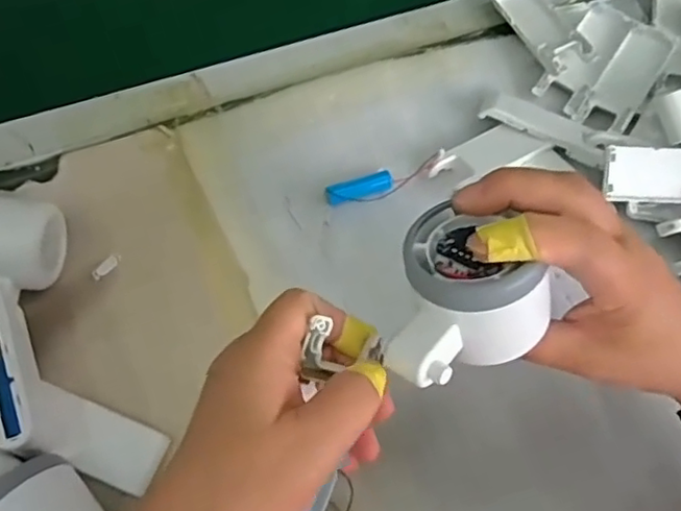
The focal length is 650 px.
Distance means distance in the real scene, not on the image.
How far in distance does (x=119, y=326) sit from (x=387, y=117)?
0.257 m

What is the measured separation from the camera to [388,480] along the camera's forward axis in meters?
0.411

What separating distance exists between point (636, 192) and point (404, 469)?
257 millimetres

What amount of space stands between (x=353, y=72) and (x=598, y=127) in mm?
199

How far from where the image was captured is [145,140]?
1.588 feet

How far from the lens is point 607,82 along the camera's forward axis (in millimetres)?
528

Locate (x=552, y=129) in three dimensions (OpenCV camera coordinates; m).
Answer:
(0.162, -0.096, 0.505)

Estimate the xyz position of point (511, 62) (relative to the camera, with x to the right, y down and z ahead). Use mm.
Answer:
(141, -160, 543)

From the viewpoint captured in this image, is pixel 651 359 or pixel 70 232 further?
pixel 70 232

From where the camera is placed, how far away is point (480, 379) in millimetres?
426

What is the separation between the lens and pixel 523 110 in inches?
20.22

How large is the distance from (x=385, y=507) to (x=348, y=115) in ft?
0.947

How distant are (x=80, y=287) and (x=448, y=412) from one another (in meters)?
0.261

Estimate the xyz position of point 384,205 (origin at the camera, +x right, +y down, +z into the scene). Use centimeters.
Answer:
(3.3, -3.7, 49.0)

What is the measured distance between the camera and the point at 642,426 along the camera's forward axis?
43.3 centimetres

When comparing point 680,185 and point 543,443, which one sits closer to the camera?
point 543,443

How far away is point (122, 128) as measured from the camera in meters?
0.486

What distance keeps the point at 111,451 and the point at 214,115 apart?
25.5 cm

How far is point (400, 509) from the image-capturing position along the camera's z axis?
407 mm

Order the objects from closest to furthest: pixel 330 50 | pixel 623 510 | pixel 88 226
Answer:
pixel 623 510 < pixel 88 226 < pixel 330 50

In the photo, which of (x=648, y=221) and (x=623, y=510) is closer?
(x=623, y=510)

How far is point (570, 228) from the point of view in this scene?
25.5 cm

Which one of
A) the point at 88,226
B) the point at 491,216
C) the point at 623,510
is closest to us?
the point at 491,216
